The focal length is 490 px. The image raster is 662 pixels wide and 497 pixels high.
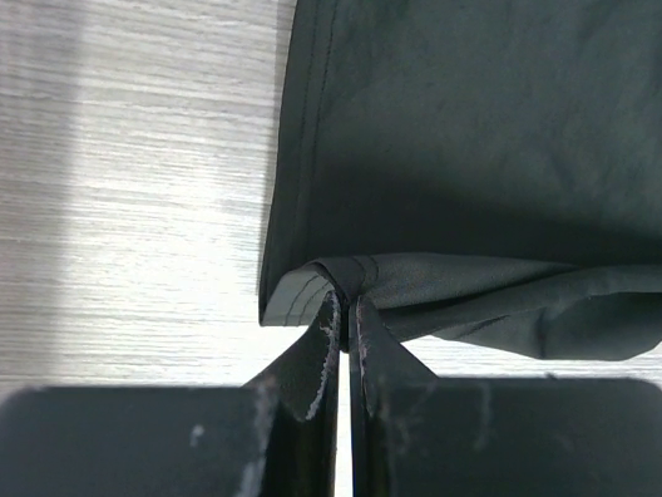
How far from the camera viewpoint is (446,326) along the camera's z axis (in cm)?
26.4

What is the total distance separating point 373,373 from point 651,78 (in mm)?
236

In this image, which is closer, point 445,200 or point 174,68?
point 174,68

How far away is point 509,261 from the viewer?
0.859 ft

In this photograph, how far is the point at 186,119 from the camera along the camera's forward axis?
214 millimetres

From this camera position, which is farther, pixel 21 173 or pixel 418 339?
pixel 418 339

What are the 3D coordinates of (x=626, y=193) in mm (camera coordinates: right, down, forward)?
(162, -30, 259)

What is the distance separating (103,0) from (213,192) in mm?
86

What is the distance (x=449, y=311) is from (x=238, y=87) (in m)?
0.154

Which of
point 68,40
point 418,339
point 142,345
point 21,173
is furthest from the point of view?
point 418,339

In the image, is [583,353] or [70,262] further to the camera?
[583,353]

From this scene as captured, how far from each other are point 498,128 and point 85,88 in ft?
0.598

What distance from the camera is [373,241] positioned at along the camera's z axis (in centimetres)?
24.6

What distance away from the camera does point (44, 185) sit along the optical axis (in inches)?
8.66

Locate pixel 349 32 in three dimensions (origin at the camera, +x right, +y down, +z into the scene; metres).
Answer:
(0.008, -0.088, 0.200)

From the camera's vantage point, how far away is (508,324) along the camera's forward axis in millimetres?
283

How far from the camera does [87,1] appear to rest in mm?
189

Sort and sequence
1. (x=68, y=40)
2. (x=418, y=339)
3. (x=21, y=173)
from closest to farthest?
(x=68, y=40) → (x=21, y=173) → (x=418, y=339)

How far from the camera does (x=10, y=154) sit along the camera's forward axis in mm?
212

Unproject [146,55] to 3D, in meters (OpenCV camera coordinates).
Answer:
(-0.074, -0.077, 0.200)

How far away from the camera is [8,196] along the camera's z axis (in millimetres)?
220

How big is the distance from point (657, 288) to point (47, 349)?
0.338m

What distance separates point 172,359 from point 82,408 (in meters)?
0.255
